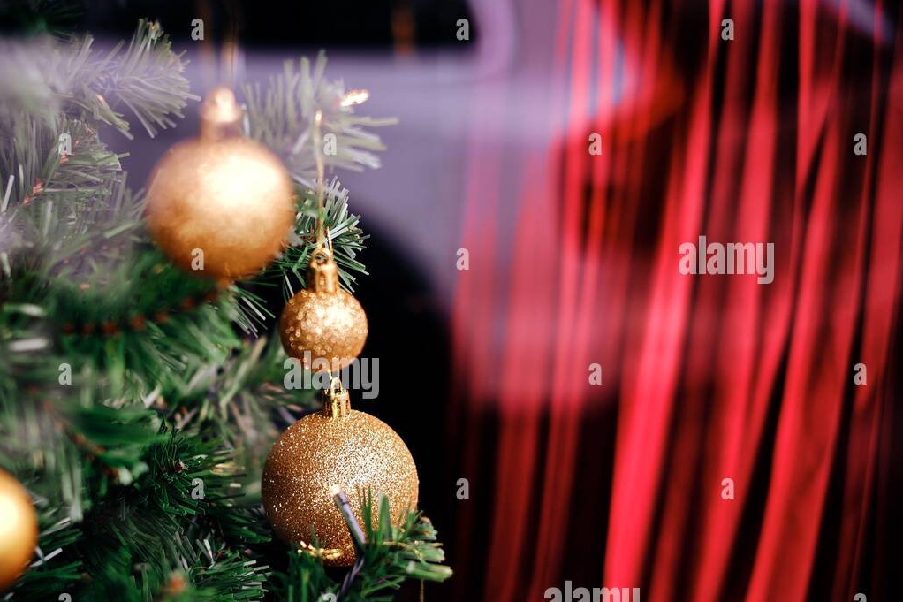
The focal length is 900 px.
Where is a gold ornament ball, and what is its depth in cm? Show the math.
Location: (221, 199)
Endpoints: (216, 90), (223, 279)
Size in the image = √((223 − 216)² + (279 − 90)²) = 189 px
True size ≈ 7.5 cm
Distance = focal length × true size ÷ size in the image = 900 × 7.5 ÷ 189 = 35.7 cm
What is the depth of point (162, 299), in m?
0.364
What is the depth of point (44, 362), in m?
0.344
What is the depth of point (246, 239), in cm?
36.1
